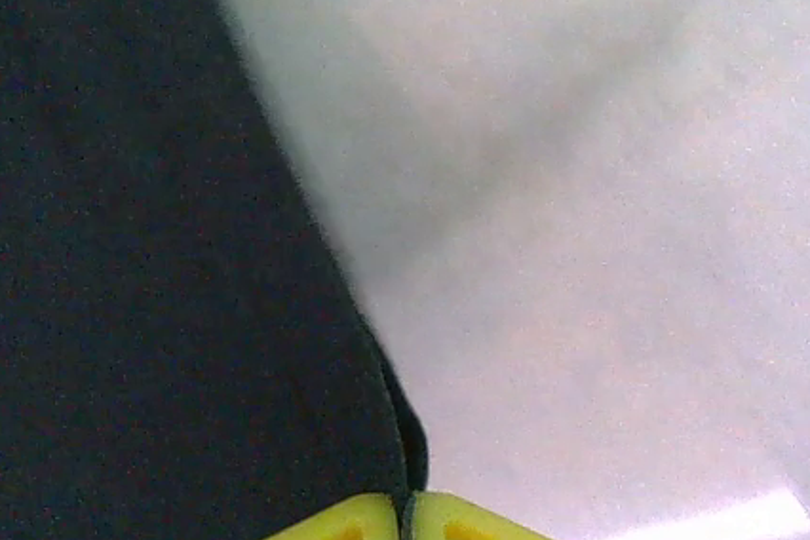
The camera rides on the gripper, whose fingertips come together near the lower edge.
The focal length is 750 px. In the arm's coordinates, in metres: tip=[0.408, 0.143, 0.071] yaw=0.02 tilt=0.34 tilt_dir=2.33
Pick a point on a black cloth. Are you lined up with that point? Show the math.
Black cloth: at (90, 366)
Spot straight below the gripper: (469, 379)
Offset right in the image ≈ -0.084 m
Offset up in the image ≈ -0.003 m
Image right, in the arm's axes = (cos(yaw), sin(yaw)) = (cos(0.02), sin(0.02)) = (1.000, 0.020)
Image up, in the arm's axes = (-sin(yaw), cos(yaw)) = (-0.020, 1.000)
Move = offset right × image right + offset up × image up = -0.084 × (1.000, 0.020) + (-0.003) × (-0.020, 1.000) = (-0.084, -0.005) m
Goal = tip + move = (0.408, 0.143) + (-0.084, -0.005) = (0.324, 0.138) m
Distance to move = √((-0.084)² + (-0.005)²) = 0.084 m
Lined up (within 0.02 m)? 0.084 ≥ 0.02, so no
